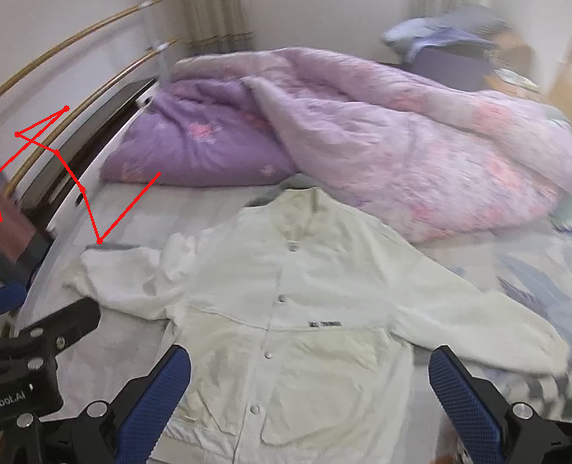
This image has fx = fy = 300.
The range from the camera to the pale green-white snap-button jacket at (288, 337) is 23 inches.
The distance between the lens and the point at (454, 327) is 21 inches.
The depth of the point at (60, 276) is 30 inches.
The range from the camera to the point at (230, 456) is 17 inches.
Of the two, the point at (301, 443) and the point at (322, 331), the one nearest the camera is the point at (301, 443).
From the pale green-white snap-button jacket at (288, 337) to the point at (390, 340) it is 8 inches.
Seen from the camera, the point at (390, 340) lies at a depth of 21 inches.
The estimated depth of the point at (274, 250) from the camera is 28 inches.
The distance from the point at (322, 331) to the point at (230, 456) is 12 inches.
